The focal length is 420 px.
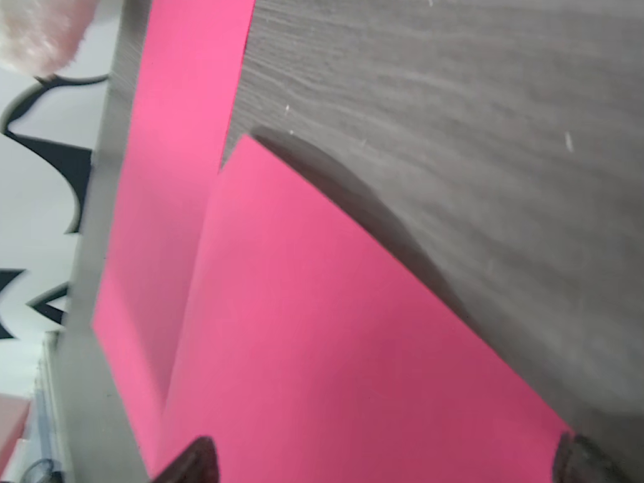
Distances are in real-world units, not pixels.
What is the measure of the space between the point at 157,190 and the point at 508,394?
0.992 ft

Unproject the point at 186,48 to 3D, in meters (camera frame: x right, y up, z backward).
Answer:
(-0.093, 0.129, -0.315)

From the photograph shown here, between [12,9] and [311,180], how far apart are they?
0.33 metres

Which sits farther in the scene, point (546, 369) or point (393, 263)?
point (393, 263)

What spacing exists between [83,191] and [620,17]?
642 mm

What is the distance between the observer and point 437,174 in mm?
124

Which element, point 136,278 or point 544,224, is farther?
point 136,278

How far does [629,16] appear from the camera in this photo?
0.08 meters

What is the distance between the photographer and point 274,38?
0.692ft

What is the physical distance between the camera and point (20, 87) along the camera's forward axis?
1.773ft

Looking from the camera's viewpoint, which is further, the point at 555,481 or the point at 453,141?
the point at 453,141

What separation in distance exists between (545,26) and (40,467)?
69.5 centimetres

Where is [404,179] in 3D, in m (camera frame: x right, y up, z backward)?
(0.028, 0.019, -0.135)

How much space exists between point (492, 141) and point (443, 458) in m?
0.08

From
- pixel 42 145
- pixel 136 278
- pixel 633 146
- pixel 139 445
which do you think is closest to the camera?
pixel 633 146

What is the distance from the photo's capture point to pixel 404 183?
0.14m

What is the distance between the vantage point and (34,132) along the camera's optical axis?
56.2 centimetres

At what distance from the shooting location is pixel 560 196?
9.3 cm

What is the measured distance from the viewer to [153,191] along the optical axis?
1.148 feet

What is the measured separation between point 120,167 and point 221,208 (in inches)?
9.92

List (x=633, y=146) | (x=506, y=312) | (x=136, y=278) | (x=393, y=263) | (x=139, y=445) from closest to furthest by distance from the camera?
(x=633, y=146), (x=506, y=312), (x=393, y=263), (x=139, y=445), (x=136, y=278)

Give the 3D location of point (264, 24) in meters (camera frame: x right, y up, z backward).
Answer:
(-0.028, 0.105, -0.221)

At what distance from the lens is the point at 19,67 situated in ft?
1.23
